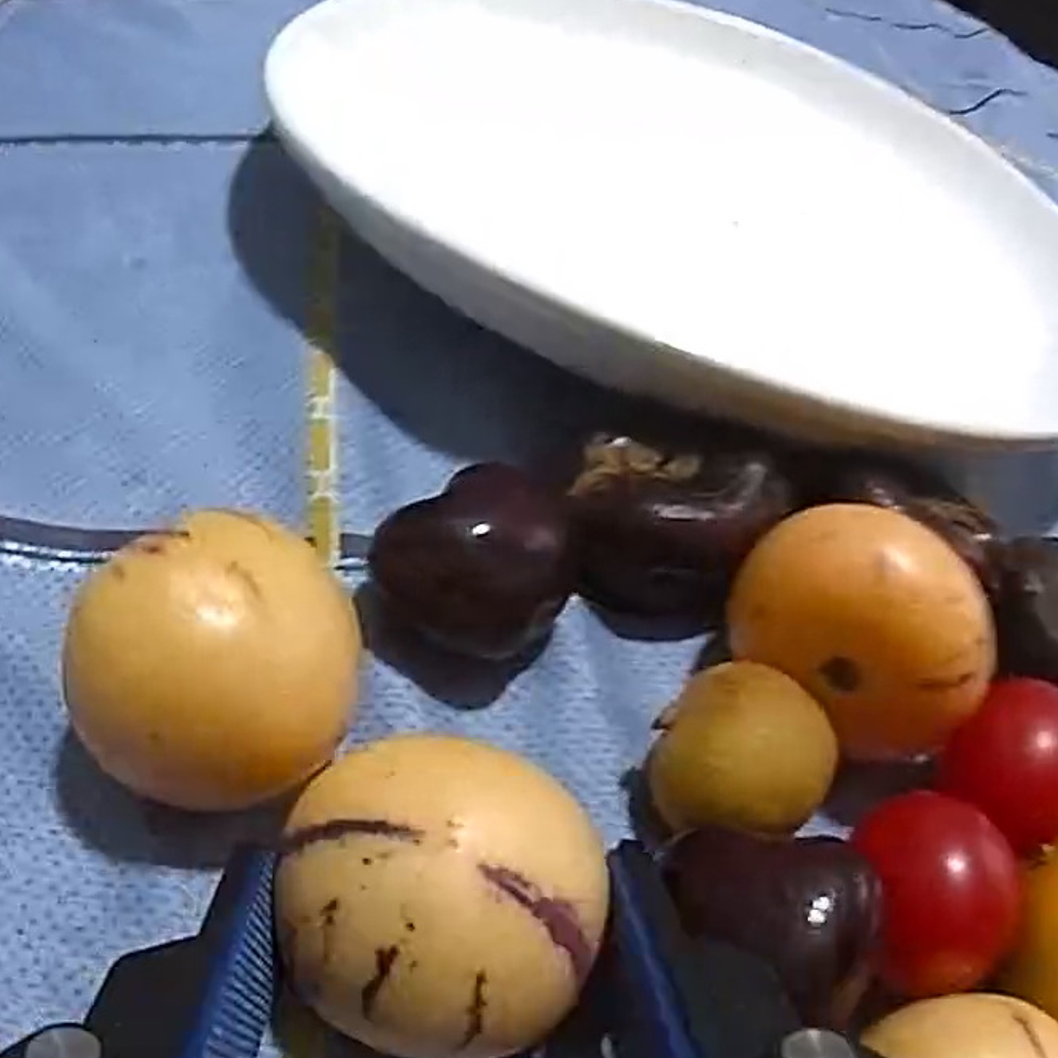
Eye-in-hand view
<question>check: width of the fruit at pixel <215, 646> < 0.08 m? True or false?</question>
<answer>True</answer>
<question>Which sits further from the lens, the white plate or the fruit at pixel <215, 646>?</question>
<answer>The farther one is the white plate.</answer>
